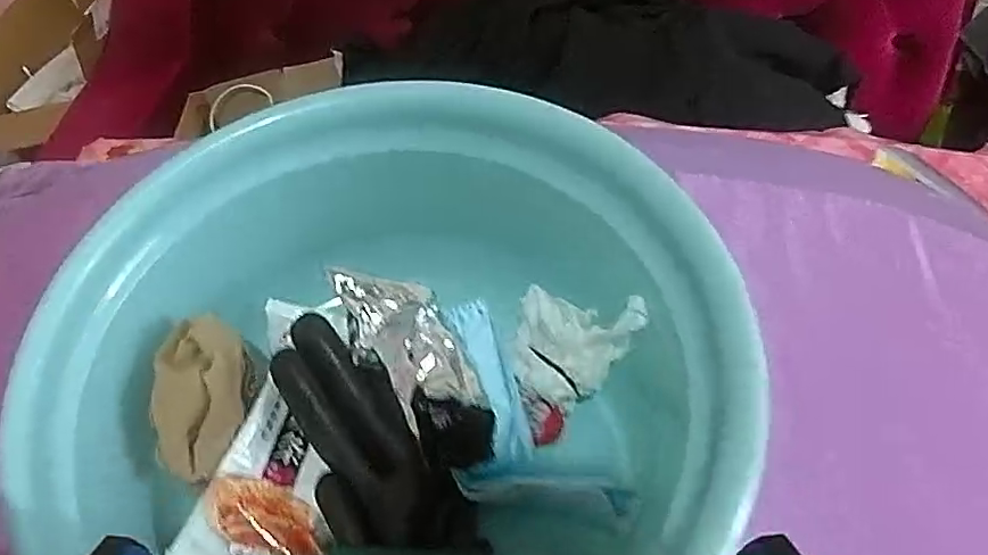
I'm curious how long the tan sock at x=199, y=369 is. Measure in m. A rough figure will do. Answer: about 0.07 m
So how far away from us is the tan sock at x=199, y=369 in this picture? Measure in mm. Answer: about 262 mm
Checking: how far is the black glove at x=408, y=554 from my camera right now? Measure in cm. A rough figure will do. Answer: about 23 cm
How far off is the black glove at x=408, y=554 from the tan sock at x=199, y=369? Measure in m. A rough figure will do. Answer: about 0.11 m
